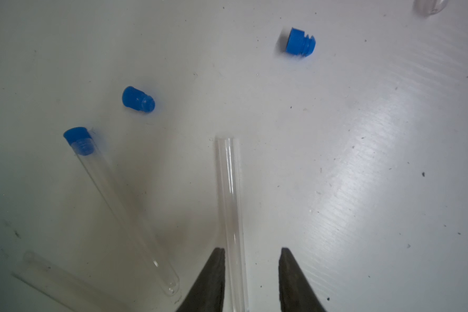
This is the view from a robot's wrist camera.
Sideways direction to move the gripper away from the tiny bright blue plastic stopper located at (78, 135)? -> right
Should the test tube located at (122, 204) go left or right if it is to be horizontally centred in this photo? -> right
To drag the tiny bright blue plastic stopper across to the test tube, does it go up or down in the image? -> down
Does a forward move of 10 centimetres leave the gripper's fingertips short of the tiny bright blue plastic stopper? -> no
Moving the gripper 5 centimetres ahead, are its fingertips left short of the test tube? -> yes
